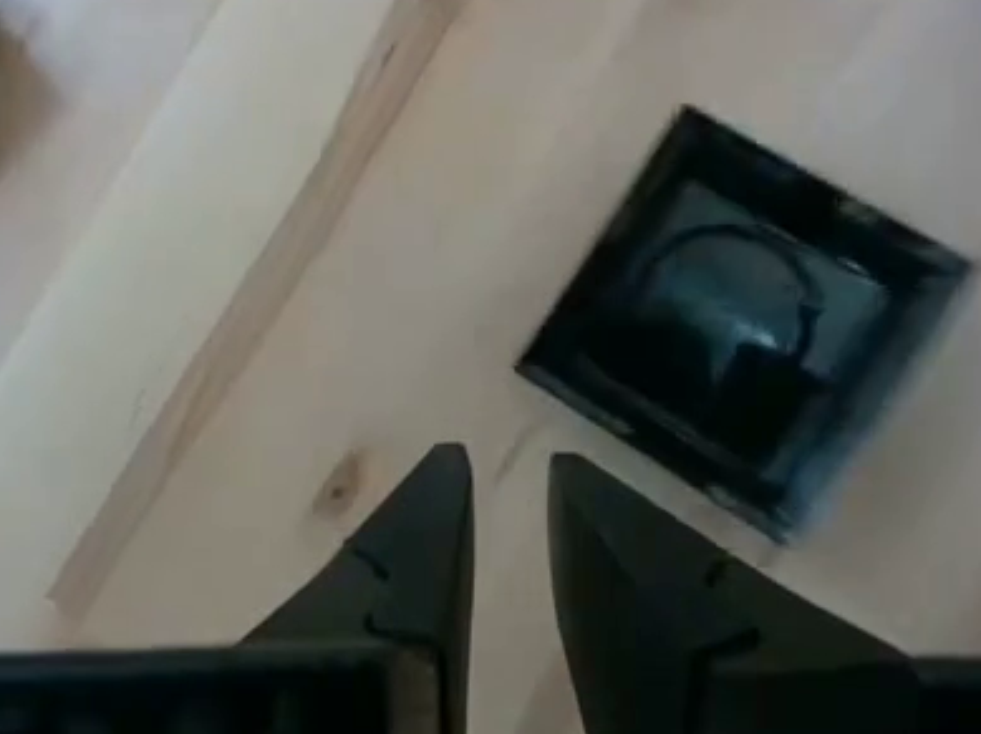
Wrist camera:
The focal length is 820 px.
Question: Does the black square mini plate at (745, 319) have a width larger than 0.028 m?
Answer: yes

Question: the depth at the black square mini plate at (745, 319) (metres)? Tell me briefly.
Answer: Maybe 0.164 m.

